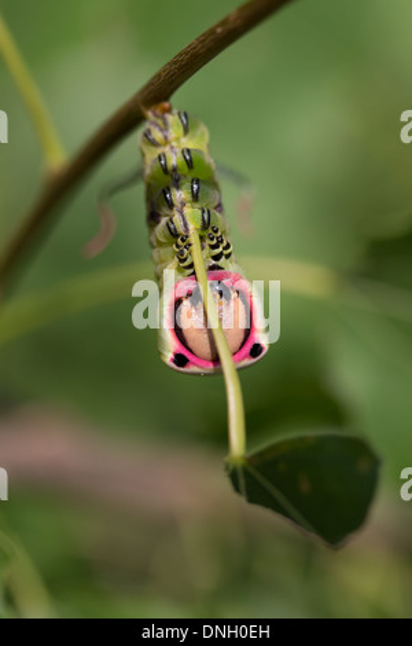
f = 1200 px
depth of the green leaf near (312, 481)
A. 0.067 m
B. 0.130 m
B. 0.130 m
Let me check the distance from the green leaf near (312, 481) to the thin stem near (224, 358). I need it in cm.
2.1 cm
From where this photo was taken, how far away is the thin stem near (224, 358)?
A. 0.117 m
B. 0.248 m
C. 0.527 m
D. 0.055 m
A. 0.117 m
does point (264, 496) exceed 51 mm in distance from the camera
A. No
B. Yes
B. Yes
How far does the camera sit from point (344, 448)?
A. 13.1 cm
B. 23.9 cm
A. 13.1 cm
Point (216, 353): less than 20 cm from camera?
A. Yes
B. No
A. Yes
